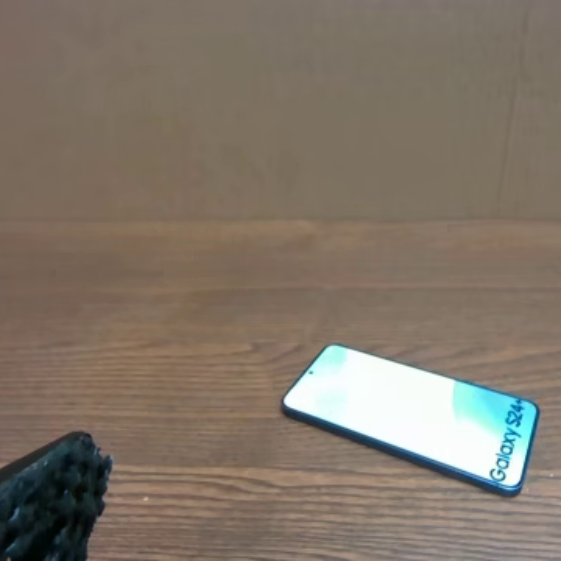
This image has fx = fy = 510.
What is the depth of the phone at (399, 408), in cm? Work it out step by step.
Actual size ~ 15.5 cm
Edges: (300, 376), (529, 452)
Size in the image = sqrt((529 - 300)**2 + (452 - 376)**2) = 241 px
Distance = focal length * actual size / size in the image = 510 * 15.5 / 241 = 32.8 cm
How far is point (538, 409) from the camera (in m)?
0.340
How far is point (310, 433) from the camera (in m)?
0.324
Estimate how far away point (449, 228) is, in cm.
59.8
